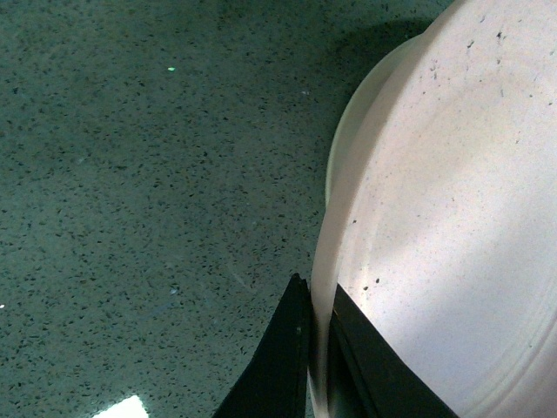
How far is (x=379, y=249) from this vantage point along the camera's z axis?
0.116 meters

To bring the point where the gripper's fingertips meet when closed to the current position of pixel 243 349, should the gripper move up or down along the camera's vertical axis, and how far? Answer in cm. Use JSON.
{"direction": "down", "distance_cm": 6.9}

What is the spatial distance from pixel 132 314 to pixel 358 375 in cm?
17.7

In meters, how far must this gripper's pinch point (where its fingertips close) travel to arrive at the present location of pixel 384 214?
0.035

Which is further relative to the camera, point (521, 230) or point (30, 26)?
point (30, 26)

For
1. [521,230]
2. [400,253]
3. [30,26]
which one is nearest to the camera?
[400,253]

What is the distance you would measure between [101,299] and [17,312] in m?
0.043

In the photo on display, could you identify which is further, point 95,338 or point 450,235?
point 95,338

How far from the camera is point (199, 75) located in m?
0.212

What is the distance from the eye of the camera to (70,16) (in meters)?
0.191

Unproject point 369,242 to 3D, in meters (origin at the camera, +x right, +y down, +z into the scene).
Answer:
(0.030, 0.009, 0.113)

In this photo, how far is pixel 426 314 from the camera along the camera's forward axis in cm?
13.3

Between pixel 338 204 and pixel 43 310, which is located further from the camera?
pixel 43 310

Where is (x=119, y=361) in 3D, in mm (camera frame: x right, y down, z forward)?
(-96, 89, 209)

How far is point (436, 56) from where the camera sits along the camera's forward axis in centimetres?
8.7

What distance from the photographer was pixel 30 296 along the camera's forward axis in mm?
193

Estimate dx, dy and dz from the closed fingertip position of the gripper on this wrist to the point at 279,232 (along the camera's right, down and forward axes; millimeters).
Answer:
(-8, -9, 131)

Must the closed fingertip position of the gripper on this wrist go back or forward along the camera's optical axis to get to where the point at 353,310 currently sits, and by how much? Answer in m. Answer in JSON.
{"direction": "back", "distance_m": 0.020}

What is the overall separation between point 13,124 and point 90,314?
0.373 feet

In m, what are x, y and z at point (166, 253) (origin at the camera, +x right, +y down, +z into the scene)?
(-0.068, 0.024, 0.213)

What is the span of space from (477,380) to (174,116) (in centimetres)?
21.2

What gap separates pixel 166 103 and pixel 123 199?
63mm

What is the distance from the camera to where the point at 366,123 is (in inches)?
3.05

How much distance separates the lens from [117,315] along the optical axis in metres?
0.207

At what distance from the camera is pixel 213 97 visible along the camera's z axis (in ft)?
0.705

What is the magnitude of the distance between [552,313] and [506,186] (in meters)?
0.080

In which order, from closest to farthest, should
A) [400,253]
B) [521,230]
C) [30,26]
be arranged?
[400,253] → [521,230] → [30,26]
